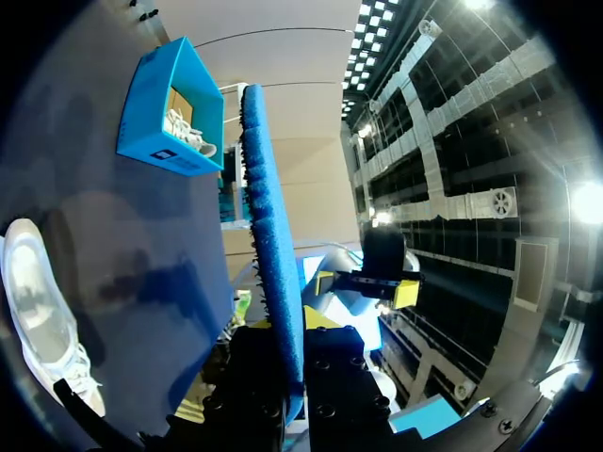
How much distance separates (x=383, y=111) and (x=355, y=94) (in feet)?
3.594

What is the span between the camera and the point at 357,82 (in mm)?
4640

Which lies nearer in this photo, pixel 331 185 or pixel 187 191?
pixel 187 191

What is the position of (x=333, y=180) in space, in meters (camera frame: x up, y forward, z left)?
(0.652, 2.502, -0.434)

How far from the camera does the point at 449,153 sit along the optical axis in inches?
128.05

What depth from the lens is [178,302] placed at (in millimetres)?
484

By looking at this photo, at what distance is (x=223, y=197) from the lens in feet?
5.550

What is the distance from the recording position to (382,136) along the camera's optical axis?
17.472 feet

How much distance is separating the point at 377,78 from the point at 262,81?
4793 millimetres

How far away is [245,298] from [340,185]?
1.761 meters

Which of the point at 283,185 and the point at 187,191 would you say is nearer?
the point at 187,191

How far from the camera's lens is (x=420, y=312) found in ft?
15.284

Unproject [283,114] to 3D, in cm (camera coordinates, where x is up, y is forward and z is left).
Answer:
(150.8, 226.8, 21.2)

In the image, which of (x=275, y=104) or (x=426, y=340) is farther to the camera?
(x=426, y=340)

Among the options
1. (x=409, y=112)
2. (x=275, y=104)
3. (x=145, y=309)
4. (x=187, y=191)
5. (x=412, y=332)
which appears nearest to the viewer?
(x=145, y=309)

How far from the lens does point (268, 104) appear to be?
2115 millimetres

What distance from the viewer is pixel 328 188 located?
97.62 inches

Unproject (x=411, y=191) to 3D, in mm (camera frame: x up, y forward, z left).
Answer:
(1068, 4768, -3051)

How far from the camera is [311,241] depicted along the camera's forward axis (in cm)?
236.7

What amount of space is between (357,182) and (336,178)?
486.9 centimetres

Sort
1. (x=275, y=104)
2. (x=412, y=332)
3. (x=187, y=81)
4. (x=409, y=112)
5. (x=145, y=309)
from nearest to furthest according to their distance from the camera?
1. (x=145, y=309)
2. (x=187, y=81)
3. (x=275, y=104)
4. (x=409, y=112)
5. (x=412, y=332)

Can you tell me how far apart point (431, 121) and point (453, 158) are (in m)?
0.991

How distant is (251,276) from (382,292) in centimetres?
204.2
